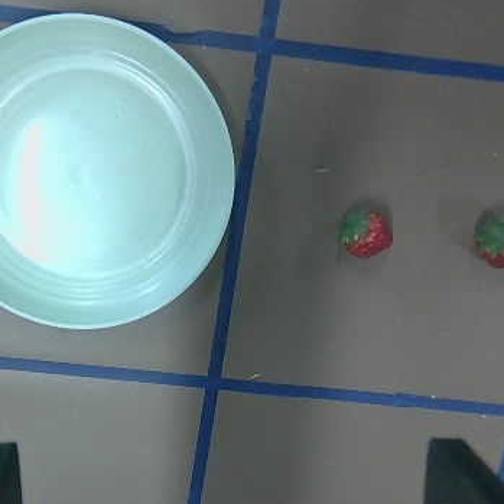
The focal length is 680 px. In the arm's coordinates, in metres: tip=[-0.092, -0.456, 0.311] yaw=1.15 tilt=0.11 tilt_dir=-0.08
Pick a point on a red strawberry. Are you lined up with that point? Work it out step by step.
Red strawberry: at (366, 227)
Going straight down, the gripper lands at: (183, 211)
Gap right in the picture: about 0.117 m
Gap up in the picture: about -0.010 m
Picture right, in the arm's axes = (cos(yaw), sin(yaw)) = (cos(1.15), sin(1.15)) = (0.408, 0.913)
Picture up, in the arm's axes = (-sin(yaw), cos(yaw)) = (-0.913, 0.408)
Move = gap right * picture right + gap up * picture up = 0.117 * (0.408, 0.913) + (-0.010) * (-0.913, 0.408) = (0.057, 0.103) m
New position = tip + move = (-0.092, -0.456) + (0.057, 0.103) = (-0.035, -0.353) m
Length of the move = sqrt(0.057^2 + 0.103^2) = 0.118 m
Lined up (within 0.02 m)? 0.118 >= 0.02, so no
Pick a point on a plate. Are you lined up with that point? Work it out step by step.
Plate: at (80, 168)
Going straight down, the gripper lands at: (183, 211)
Gap right in the picture: about -0.067 m
Gap up in the picture: about 0.029 m
Picture right, in the arm's axes = (cos(yaw), sin(yaw)) = (cos(1.15), sin(1.15)) = (0.408, 0.913)
Picture up, in the arm's axes = (-sin(yaw), cos(yaw)) = (-0.913, 0.408)
Move = gap right * picture right + gap up * picture up = -0.067 * (0.408, 0.913) + 0.029 * (-0.913, 0.408) = (-0.054, -0.049) m
New position = tip + move = (-0.092, -0.456) + (-0.054, -0.049) = (-0.146, -0.505) m
Length of the move = sqrt((-0.054)^2 + (-0.049)^2) = 0.073 m
Lined up (within 0.02 m)? 0.073 >= 0.02, so no
